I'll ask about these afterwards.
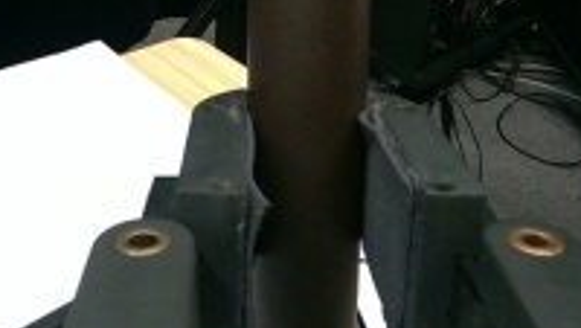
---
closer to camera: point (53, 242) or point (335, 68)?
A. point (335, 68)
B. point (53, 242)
A. point (335, 68)
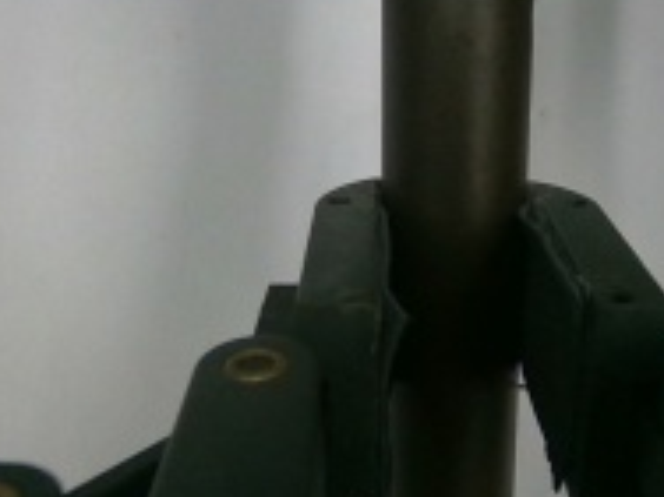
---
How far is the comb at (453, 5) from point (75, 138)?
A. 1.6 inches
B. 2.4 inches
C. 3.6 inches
C. 3.6 inches
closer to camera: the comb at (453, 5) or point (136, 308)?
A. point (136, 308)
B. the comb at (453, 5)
B. the comb at (453, 5)
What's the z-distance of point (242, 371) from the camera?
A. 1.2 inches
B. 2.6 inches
B. 2.6 inches
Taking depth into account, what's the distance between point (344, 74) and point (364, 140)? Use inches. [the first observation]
0.4 inches.
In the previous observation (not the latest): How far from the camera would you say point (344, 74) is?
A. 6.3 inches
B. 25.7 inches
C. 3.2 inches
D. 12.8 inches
C. 3.2 inches
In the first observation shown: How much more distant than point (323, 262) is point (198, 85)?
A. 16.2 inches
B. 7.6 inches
A. 16.2 inches
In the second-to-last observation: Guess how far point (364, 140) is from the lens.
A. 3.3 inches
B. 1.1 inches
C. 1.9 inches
A. 3.3 inches
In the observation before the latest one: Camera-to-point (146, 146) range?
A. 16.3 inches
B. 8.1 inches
A. 16.3 inches
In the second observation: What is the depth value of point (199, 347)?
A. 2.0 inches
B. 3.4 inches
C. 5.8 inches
C. 5.8 inches
